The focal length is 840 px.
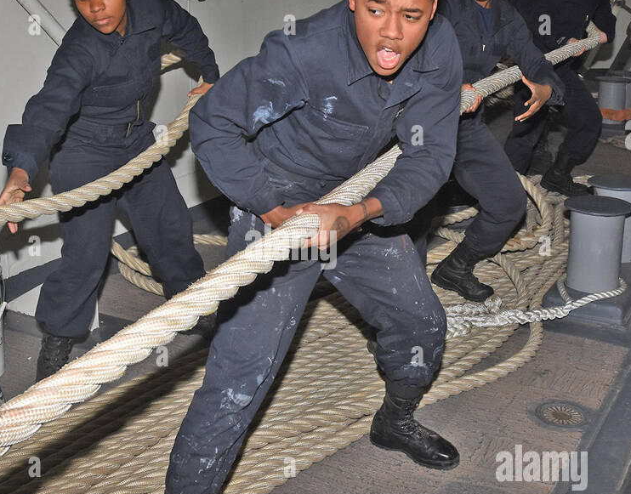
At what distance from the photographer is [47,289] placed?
345 cm

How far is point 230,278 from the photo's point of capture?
5.91 feet

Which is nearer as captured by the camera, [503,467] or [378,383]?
[503,467]

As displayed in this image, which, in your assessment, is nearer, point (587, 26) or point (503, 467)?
point (503, 467)

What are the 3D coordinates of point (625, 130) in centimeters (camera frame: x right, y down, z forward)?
(301, -113, 829)

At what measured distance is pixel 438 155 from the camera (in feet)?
7.80

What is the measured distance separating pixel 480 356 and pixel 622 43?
9.62 meters

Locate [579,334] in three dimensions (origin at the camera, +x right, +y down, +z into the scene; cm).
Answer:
(122, 41, 390)

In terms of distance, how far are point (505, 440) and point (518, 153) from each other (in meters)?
2.91

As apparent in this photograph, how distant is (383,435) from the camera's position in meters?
2.93

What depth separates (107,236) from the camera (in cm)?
348

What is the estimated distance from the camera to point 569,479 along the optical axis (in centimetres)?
279

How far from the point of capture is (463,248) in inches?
166

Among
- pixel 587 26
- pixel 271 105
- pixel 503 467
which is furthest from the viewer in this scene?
pixel 587 26

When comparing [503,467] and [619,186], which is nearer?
[503,467]

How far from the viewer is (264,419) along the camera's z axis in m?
3.11

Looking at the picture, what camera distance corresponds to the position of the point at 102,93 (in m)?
3.38

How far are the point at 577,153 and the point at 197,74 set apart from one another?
263cm

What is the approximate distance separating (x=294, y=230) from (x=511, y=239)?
303 cm

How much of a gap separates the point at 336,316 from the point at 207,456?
1.97 meters

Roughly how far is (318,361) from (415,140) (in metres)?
1.48

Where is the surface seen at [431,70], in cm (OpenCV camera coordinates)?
(32, -48, 231)

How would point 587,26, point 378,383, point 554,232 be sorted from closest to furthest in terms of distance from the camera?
point 378,383 < point 554,232 < point 587,26
